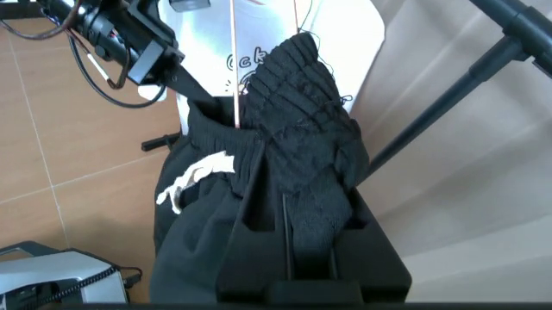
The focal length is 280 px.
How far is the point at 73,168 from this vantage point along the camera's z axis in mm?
1210

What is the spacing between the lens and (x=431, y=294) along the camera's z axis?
72.9 centimetres

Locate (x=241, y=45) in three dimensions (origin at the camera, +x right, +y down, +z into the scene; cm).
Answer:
(-6.9, -23.7, 61.0)

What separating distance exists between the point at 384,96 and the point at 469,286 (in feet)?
1.587

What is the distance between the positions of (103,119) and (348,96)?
125.6 centimetres

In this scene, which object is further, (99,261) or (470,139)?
(99,261)

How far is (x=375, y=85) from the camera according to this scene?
26.25 inches

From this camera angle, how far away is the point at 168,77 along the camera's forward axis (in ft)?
1.067

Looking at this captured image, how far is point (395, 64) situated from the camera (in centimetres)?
59.9

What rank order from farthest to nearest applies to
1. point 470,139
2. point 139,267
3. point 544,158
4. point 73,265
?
1. point 139,267
2. point 73,265
3. point 470,139
4. point 544,158

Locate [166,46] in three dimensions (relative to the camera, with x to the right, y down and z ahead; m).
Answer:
(-0.117, -0.116, 0.303)

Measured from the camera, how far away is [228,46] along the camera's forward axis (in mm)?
618

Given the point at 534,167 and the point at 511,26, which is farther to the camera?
the point at 534,167

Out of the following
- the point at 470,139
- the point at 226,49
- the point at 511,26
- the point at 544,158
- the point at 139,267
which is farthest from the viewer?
the point at 139,267

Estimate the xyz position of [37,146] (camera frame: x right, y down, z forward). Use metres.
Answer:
(-1.030, -0.027, 1.207)

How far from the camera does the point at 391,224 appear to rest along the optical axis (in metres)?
0.791

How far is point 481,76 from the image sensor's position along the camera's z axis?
11.47 inches

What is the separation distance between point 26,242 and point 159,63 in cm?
94.6

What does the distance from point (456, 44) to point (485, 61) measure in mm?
261

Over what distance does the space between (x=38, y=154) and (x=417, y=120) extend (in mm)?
1461

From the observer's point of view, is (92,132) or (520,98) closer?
(520,98)

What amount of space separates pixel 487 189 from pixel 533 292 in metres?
0.200

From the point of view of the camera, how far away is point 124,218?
116.7cm
